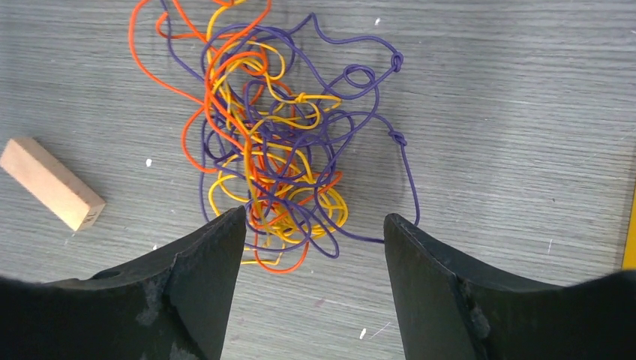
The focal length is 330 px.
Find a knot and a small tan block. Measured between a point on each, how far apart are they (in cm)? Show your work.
Knot: pixel (396, 135), depth ~ 18.8 cm
Small tan block: pixel (27, 161), depth ~ 22.3 cm
Gap across the image ~ 24.8 cm
Depth gap = 22.3 - 18.8 = 3.5 cm
Straight-line distance = sqrt(gap across the image**2 + depth gap**2) = sqrt(24.8**2 + 3.5**2) = 25.0 cm
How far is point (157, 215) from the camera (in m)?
0.229
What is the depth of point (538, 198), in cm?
18.1
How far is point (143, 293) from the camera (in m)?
0.064
